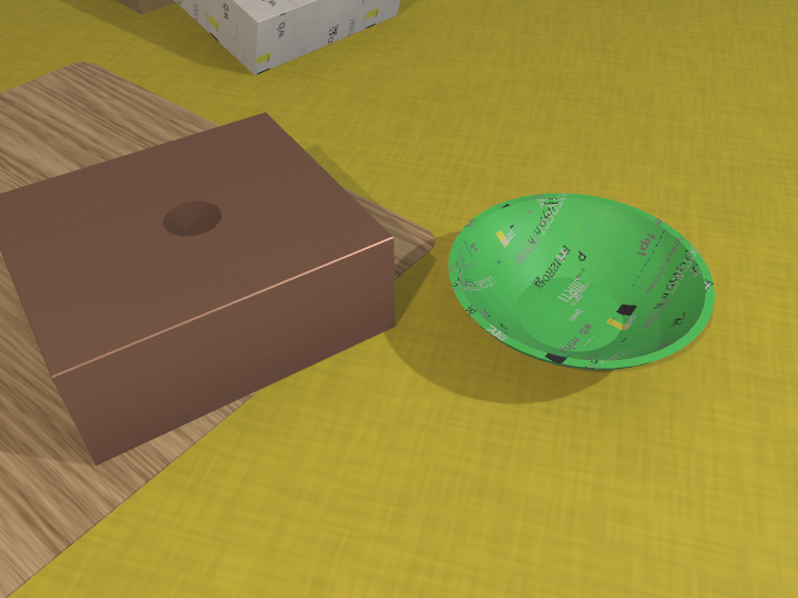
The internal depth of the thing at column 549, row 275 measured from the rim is 26 mm.
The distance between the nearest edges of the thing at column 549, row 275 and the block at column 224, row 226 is 23 mm.
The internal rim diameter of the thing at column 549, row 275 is 102 mm.
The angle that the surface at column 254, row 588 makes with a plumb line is 90°.
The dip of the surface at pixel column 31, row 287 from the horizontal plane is 0°.
